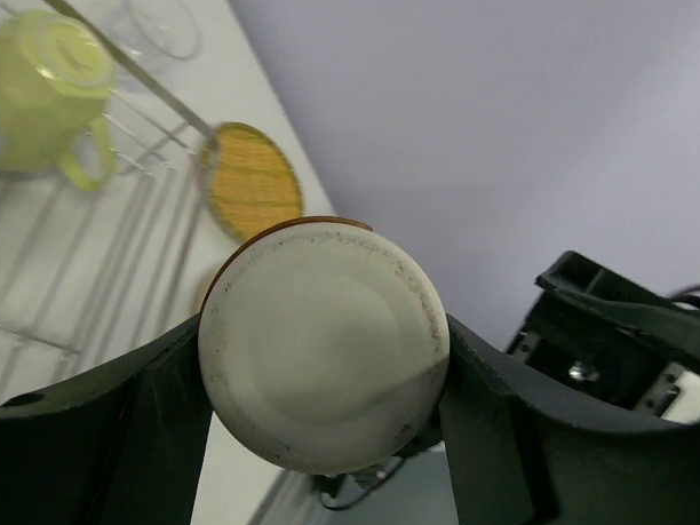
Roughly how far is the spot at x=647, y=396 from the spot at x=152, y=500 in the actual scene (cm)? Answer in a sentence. It comes to 29.5 cm.
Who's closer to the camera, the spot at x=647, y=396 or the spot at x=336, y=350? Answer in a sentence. The closer one is the spot at x=336, y=350.
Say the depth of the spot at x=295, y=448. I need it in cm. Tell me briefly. Around 11.1 cm.
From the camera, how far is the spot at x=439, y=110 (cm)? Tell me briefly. Roughly 67.0 cm.
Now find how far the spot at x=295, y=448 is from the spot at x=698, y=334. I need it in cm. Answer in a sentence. My estimate is 23.9 cm.
